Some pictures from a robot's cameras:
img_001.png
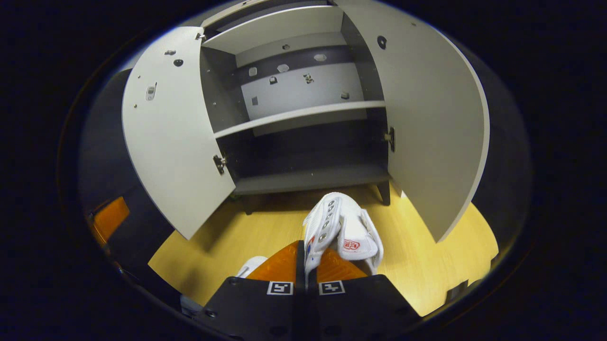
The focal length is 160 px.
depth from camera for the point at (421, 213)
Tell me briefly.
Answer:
Depth: 19.4 centimetres.
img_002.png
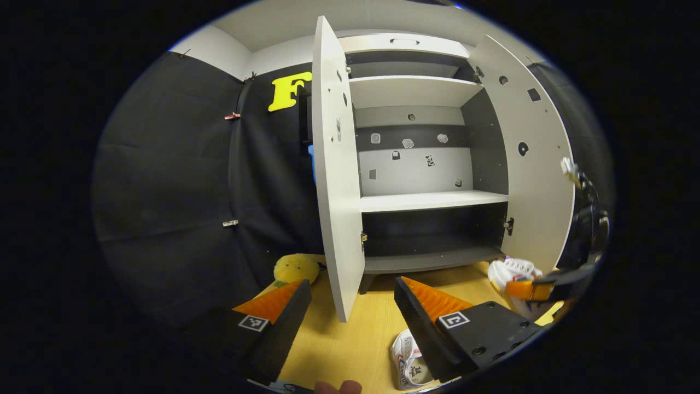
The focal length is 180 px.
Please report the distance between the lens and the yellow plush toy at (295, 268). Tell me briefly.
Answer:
Maybe 51.2 centimetres.
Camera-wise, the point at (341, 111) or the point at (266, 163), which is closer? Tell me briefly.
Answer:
Closer: the point at (341, 111)
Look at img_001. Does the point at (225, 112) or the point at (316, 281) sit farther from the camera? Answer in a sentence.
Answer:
That's the point at (225, 112).
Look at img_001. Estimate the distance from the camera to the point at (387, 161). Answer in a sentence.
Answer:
The depth is 36.6 centimetres.
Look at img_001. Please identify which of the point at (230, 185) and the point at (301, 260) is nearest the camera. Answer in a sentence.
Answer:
It's the point at (301, 260).
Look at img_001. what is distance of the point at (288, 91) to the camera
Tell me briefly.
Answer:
About 53.2 centimetres.
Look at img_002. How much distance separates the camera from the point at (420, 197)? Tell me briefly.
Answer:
Estimated at 55.1 centimetres.
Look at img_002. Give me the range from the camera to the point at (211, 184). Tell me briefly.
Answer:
About 71.1 centimetres from the camera.
